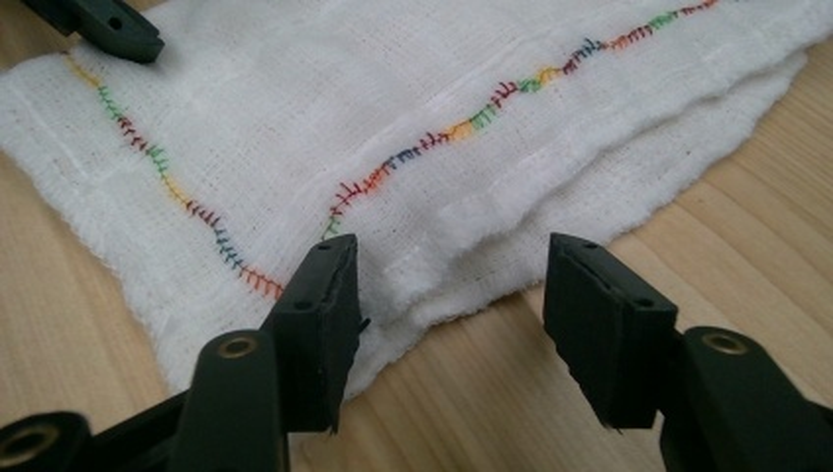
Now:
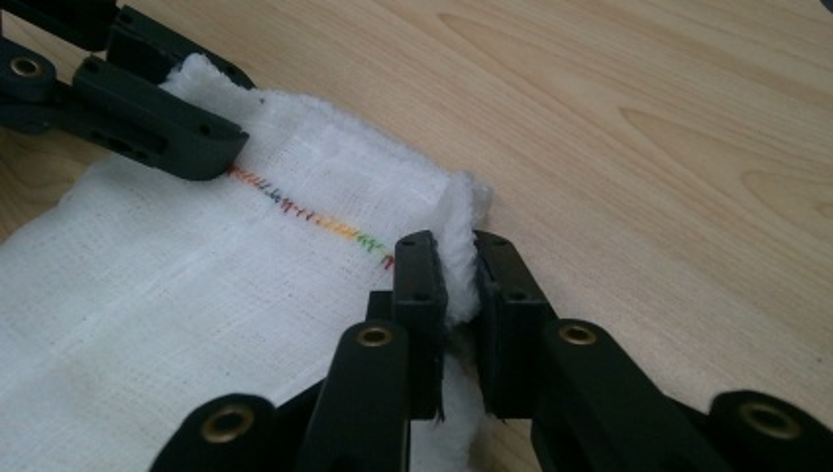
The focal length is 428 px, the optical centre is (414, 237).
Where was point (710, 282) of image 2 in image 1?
out of view
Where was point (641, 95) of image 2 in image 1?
out of view
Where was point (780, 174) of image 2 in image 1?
out of view
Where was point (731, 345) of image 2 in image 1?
out of view
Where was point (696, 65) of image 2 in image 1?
out of view
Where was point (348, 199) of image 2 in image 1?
out of view
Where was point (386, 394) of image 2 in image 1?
on the gripper
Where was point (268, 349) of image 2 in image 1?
out of view
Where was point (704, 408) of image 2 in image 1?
out of view
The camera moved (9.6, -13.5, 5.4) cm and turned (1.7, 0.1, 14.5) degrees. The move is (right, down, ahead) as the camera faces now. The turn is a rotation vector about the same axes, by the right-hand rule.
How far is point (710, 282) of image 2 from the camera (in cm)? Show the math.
In image 1: out of view, so can't triangulate
Depth ≈ 11.1 cm
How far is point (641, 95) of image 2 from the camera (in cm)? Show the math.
In image 1: out of view, so can't triangulate
Depth ≈ 13.9 cm
